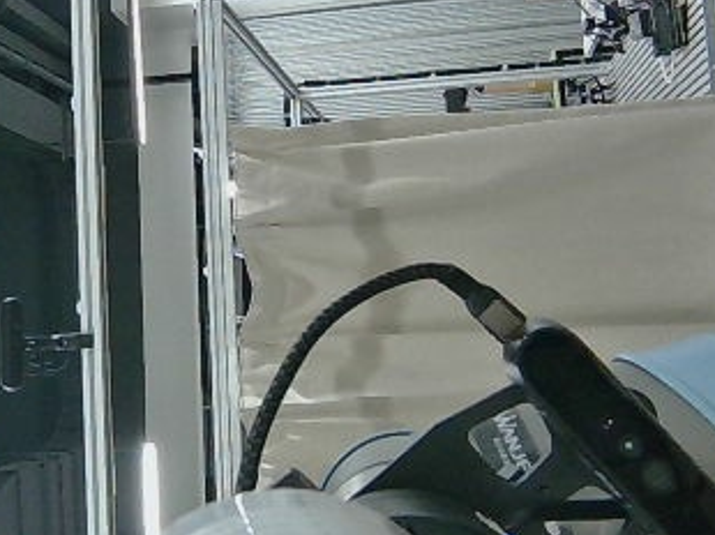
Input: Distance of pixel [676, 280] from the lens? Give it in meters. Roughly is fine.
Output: 1.90 m.
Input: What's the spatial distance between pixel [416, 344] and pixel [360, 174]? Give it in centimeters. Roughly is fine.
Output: 33 cm.
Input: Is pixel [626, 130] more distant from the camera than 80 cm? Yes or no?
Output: Yes.
